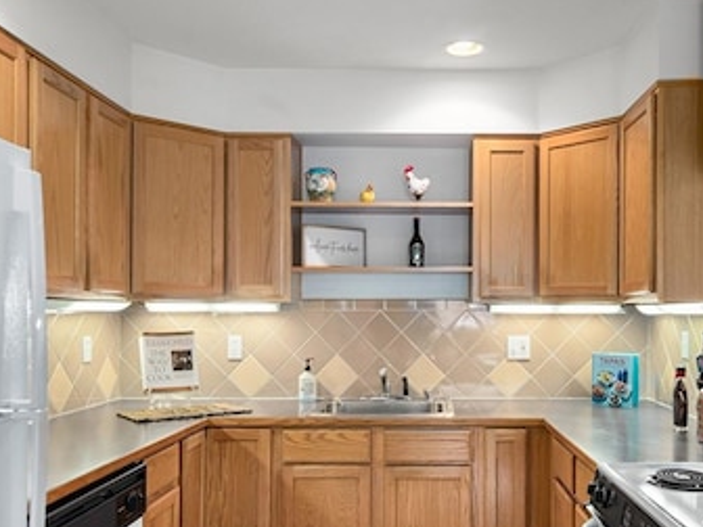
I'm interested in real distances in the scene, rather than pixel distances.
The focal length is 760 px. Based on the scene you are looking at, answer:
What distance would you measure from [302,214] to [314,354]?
2.29ft

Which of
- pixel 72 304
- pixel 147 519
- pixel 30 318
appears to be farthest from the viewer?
pixel 72 304

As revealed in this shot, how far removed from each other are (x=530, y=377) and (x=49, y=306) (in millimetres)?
2145

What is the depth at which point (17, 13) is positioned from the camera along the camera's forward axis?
2566 millimetres

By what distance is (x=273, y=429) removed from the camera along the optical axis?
127 inches

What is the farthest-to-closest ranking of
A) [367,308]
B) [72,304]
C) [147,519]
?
[367,308] → [72,304] → [147,519]

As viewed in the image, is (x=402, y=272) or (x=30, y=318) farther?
(x=402, y=272)

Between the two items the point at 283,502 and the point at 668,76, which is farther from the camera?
the point at 283,502

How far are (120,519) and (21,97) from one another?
134 centimetres

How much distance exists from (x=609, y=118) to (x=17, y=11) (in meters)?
2.20

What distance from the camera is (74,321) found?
3.35 meters

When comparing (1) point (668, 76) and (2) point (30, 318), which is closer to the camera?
(2) point (30, 318)

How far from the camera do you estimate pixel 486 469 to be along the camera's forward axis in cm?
309

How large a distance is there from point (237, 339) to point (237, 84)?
1217mm

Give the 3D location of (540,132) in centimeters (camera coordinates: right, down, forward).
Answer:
(89, -61, 348)

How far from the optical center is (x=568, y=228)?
3268 mm

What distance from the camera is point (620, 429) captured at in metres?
2.67

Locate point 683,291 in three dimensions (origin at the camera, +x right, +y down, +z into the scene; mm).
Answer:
(1181, 99, 2559)

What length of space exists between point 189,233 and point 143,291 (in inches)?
12.8

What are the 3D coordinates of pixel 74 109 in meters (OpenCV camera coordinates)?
(-0.98, -0.55, 2.95)

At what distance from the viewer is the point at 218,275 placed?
3.55 m

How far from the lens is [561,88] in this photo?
3.39 metres

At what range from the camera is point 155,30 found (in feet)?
10.8
